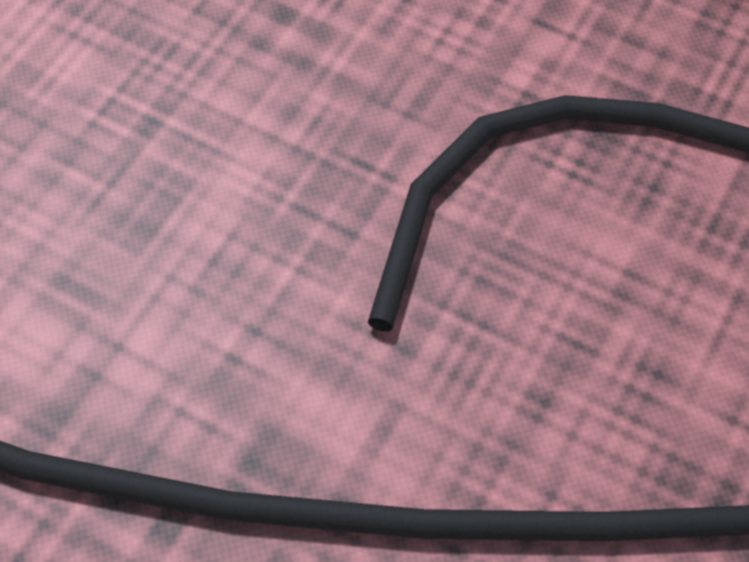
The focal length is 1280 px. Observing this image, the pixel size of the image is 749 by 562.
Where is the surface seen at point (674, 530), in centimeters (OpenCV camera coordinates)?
(6.4, 5.3, 27.5)

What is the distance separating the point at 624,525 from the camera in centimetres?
27.4

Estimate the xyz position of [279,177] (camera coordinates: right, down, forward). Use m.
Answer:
(-0.024, -0.026, 0.325)

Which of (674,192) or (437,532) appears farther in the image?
(674,192)

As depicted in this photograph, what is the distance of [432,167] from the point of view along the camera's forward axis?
0.320 meters

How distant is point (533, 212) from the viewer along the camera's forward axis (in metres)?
0.321

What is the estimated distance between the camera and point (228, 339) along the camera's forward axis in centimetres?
30.2

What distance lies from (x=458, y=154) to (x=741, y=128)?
0.073 metres

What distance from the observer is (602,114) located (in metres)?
0.330

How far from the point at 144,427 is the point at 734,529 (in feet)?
0.432

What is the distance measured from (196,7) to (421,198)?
0.090m

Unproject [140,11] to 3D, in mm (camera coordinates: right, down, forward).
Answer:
(-64, -74, 352)

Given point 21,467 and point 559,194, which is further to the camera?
point 559,194

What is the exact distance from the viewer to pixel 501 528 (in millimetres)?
274

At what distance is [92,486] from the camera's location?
278 millimetres

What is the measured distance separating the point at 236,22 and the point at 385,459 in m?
0.133

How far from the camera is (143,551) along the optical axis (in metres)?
0.276

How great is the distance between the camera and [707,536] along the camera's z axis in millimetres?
277

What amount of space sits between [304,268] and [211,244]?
0.024 metres

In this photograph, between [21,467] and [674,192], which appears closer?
[21,467]

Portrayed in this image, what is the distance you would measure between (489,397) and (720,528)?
5.8 cm
